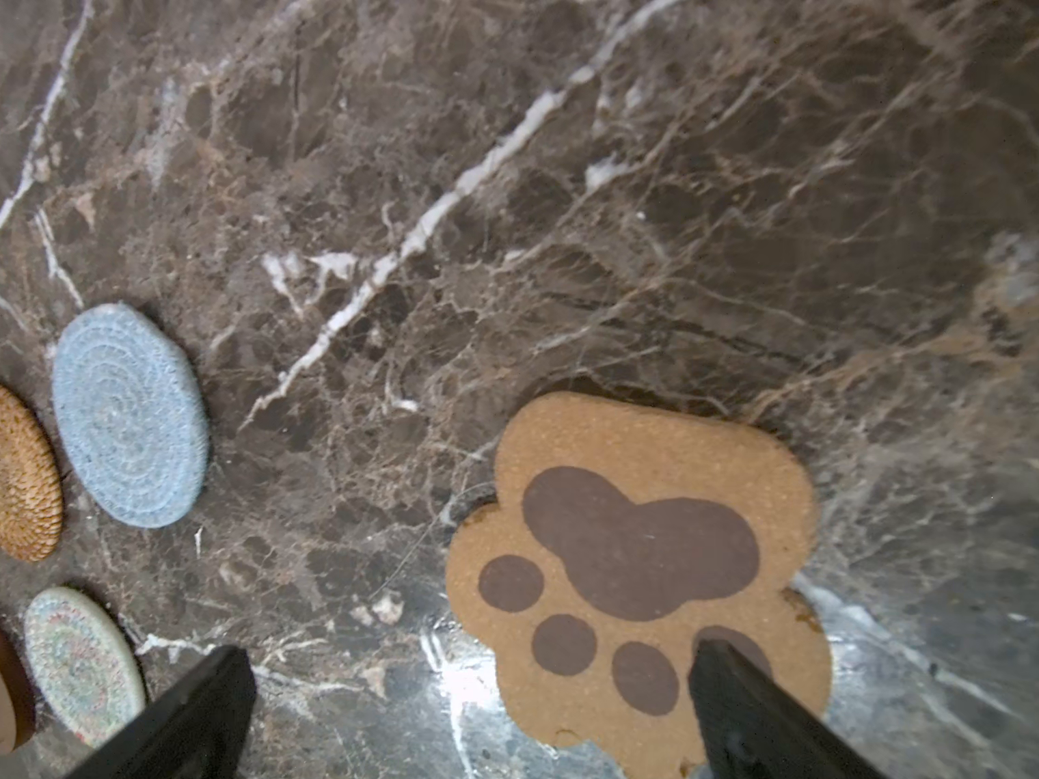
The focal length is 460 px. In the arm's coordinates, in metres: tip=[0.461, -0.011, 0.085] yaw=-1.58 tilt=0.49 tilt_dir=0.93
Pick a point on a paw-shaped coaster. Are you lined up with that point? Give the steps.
Paw-shaped coaster: at (639, 548)
Spot straight below the gripper: (544, 533)
Gap right in the image: about 0.030 m
Gap up in the image: about 0.000 m
Image right, in the arm's axes = (cos(yaw), sin(yaw)) = (cos(-1.58), sin(-1.58)) = (-0.009, -1.000)
Image up, in the arm's axes = (-sin(yaw), cos(yaw)) = (1.000, -0.009)
Move = gap right * image right + gap up * image up = 0.030 * (-0.009, -1.000) + 0.000 * (1.000, -0.009) = (0.000, -0.030) m
Goal = tip + move = (0.461, -0.011) + (0.000, -0.030) = (0.461, -0.041) m
Distance to move = sqrt(0.000^2 + (-0.030)^2) = 0.030 m
Lined up (within 0.02 m)? 0.030 >= 0.02, so no
